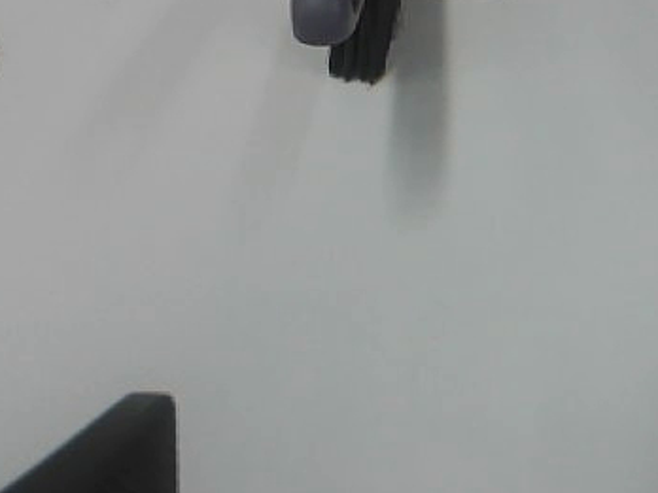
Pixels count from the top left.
Checking: how far is the spot at (178,176) from my camera right now?
0.525 meters.
How far do you reckon the spot at (112,272) is from the spot at (178,176)?
0.071 meters.
Need depth of the spot at (329,391) from the camera.
0.426 meters.
If you measured from the camera, would the spot at (513,476) or the spot at (112,272) be closer?
The spot at (513,476).
Where along the depth axis is the spot at (263,378), counting from the camera?
0.434 meters.
Give me the depth of the spot at (418,169).
0.517 meters.
The spot at (44,172) and the spot at (513,476): distance?
0.302 meters.
What is the depth value of the spot at (44,172)?
0.534 meters.
